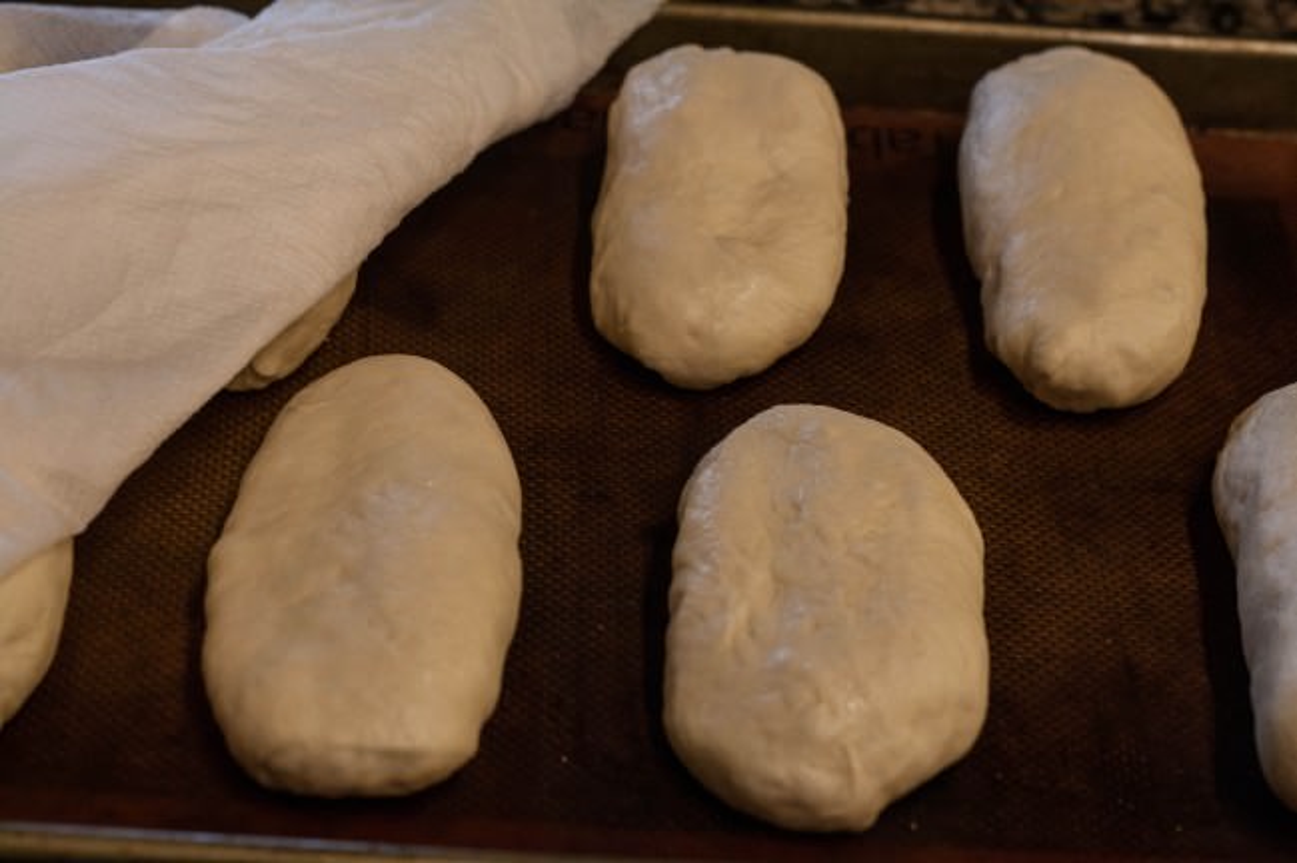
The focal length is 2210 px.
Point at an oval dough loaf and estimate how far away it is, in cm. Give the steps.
Location: (366, 584)
Edges: (322, 792), (414, 360)
Size in the image = √((414 - 322)² + (792 - 360)²) = 442 px
True size ≈ 12.0 cm
Depth = focal length · true size / size in the image = 2210 · 12.0 / 442 = 60.0 cm
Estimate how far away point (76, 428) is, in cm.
61.7
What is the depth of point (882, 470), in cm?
63.0
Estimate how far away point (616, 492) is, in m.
0.659
